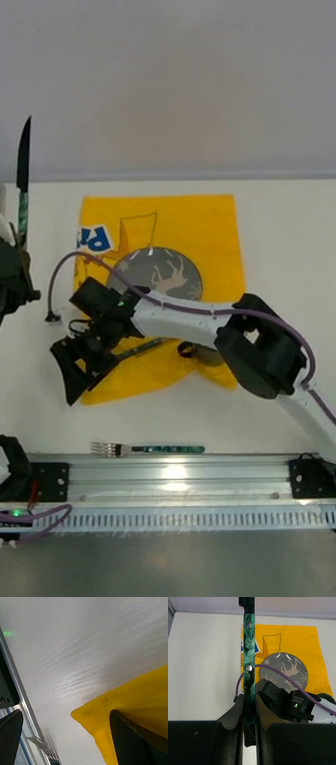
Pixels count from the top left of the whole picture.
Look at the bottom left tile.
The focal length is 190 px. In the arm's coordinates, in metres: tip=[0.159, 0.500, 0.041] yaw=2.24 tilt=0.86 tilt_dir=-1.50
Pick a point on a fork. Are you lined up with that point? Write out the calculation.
Fork: at (51, 759)
Where the gripper would land if it went straight down: (81, 703)
Offset right in the picture ≈ -0.054 m
Offset up in the picture ≈ -0.109 m
Picture right, in the arm's axes = (cos(yaw), sin(yaw)) = (cos(2.24), sin(2.24)) = (-0.620, 0.784)
Picture up, in the arm's axes = (-sin(yaw), cos(yaw)) = (-0.784, -0.620)
Move = offset right * picture right + offset up * picture up = -0.054 * (-0.620, 0.784) + (-0.109) * (-0.784, -0.620) = (0.119, 0.025) m
New position = tip + move = (0.159, 0.500) + (0.119, 0.025) = (0.278, 0.525) m
Length of the move = sqrt(0.119^2 + 0.025^2) = 0.122 m
Lined up (within 0.02 m)? 0.122 >= 0.02, so no
